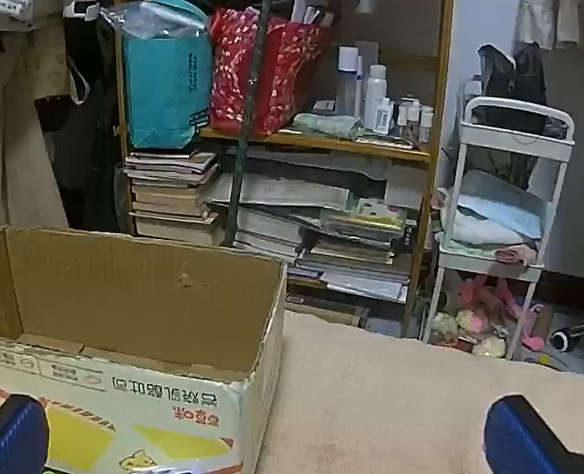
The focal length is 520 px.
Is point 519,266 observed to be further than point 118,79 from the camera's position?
No

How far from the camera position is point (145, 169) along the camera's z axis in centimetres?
112.2

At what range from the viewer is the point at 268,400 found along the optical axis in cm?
34.6

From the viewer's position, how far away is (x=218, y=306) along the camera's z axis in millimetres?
396

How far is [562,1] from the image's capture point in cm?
90.5

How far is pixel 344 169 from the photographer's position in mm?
1127

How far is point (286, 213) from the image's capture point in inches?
45.46

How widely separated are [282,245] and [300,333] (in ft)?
2.275

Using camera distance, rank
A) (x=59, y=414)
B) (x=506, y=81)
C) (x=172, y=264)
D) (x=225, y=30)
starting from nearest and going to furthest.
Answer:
1. (x=59, y=414)
2. (x=172, y=264)
3. (x=506, y=81)
4. (x=225, y=30)

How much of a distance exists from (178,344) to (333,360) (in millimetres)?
137

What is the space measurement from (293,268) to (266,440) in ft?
2.712

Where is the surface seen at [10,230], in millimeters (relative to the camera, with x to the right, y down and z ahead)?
(-236, -7, 391)

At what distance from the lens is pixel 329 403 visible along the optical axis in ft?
1.304

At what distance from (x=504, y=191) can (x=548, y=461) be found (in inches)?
38.97

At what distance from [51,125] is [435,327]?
0.999 m

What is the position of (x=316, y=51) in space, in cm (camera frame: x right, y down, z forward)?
(5.5, -39.2, 104.8)

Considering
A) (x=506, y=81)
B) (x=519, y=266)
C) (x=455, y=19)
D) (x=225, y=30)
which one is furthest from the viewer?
(x=455, y=19)

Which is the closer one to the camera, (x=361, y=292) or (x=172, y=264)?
(x=172, y=264)

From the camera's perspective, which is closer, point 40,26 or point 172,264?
point 172,264

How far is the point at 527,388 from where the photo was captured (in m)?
0.423

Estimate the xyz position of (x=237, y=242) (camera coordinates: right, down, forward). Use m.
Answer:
(-0.126, 0.011, 1.184)

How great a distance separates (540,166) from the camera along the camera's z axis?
1.047m

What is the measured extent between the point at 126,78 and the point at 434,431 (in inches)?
38.22
